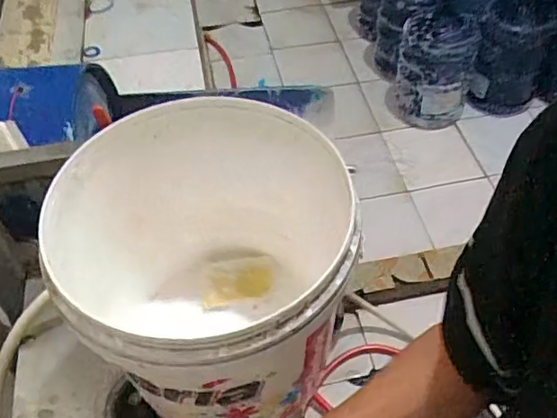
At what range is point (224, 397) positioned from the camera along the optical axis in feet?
1.92

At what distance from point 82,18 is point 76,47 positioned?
0.19 meters

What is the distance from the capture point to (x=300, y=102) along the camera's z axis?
1097 millimetres

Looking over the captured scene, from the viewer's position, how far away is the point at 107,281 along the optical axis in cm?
80.5

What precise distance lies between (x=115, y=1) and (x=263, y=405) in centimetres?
193.7

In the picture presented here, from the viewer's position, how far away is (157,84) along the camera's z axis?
215.9 centimetres

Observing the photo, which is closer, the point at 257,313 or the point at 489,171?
the point at 257,313

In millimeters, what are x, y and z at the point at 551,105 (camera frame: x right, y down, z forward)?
(1018, -387, 2073)

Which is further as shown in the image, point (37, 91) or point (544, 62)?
point (544, 62)

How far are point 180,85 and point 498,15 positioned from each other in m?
1.17

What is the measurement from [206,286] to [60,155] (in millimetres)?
267

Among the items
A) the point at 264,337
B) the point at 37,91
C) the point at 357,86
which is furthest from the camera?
the point at 357,86

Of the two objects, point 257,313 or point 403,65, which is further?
point 403,65

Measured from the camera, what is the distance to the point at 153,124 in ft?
2.17

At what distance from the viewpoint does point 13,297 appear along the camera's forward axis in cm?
98.8

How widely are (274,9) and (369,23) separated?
60.4 centimetres

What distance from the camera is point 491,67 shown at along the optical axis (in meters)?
1.93

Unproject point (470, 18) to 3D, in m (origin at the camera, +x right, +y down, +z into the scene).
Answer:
(0.642, -0.639, 1.869)

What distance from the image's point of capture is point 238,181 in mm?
761

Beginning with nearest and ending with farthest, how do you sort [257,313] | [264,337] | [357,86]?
[264,337] < [257,313] < [357,86]

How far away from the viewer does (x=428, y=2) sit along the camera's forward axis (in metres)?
1.99

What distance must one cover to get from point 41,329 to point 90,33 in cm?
182.0

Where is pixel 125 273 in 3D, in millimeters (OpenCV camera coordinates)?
(-214, 91, 808)
